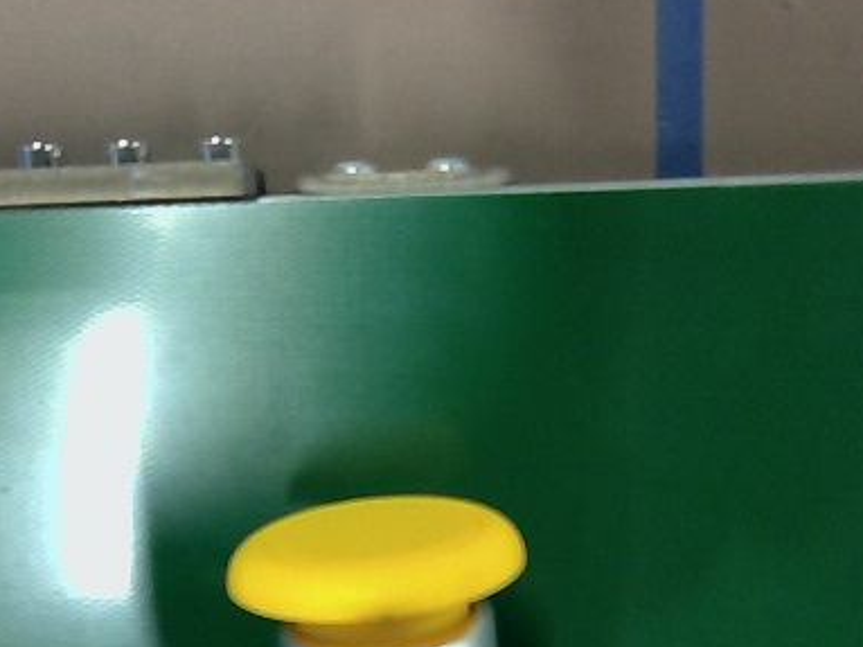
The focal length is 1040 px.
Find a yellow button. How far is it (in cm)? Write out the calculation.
Location: (372, 573)
Edges: (228, 574), (517, 574)
Size in pixels = 517 − 228 = 289 px
True size ≈ 4.1 cm
Distance from the camera = focal length × true size ÷ size in pixels = 1040 × 4.1 ÷ 289 = 14.8 cm
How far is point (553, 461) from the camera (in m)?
0.165
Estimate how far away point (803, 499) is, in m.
0.166
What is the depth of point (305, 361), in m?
0.164
